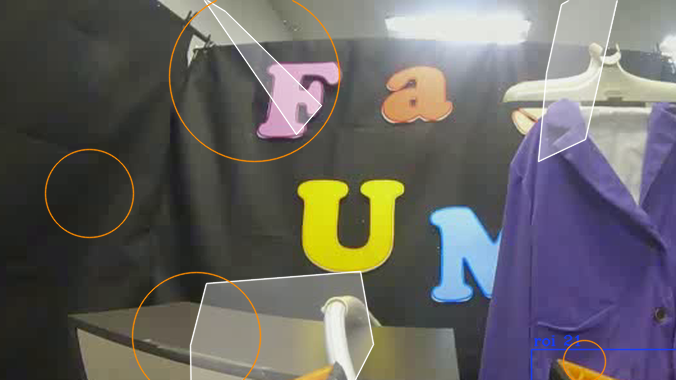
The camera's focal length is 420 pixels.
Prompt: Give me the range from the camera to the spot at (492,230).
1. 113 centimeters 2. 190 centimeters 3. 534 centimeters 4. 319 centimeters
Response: 1

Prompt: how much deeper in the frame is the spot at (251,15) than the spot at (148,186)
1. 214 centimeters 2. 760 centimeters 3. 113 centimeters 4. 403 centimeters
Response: 3

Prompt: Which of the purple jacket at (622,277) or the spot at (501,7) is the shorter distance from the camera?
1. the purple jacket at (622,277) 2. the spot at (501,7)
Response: 1

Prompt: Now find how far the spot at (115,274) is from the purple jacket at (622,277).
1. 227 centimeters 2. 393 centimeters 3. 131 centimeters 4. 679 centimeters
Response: 3

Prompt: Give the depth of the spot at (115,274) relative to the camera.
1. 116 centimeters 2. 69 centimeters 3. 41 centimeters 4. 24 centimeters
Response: 1

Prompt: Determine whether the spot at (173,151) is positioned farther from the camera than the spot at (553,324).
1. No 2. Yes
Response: 2

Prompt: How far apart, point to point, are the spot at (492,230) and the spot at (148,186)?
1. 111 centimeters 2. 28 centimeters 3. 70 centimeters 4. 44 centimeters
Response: 1

